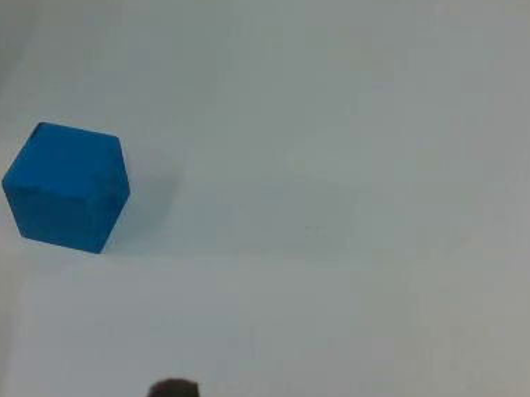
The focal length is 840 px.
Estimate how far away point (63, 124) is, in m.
0.549
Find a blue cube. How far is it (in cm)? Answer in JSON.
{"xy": [67, 186], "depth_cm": 44.9}
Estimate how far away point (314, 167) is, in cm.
51.6
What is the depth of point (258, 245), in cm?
47.9
